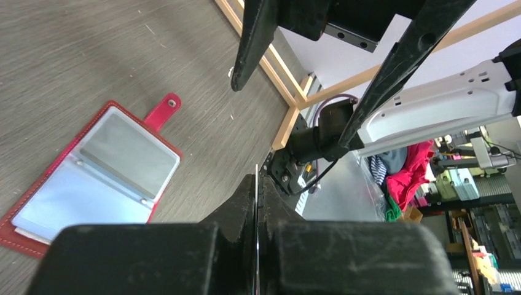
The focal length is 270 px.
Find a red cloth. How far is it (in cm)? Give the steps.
Position in the image: (404, 181)
Edge pixels: (394, 199), (433, 143)
Apparent size = √((433 - 394)² + (199 - 143)²) = 68 px
Physical size ≈ 21.9 cm
Distance from the camera = focal length × physical size / apparent size = 270 × 21.9 / 68 = 87.0 cm
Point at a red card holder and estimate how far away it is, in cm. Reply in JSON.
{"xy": [16, 242], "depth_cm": 20.1}
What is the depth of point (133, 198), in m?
0.268
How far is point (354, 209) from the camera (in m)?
0.691
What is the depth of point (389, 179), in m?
0.870
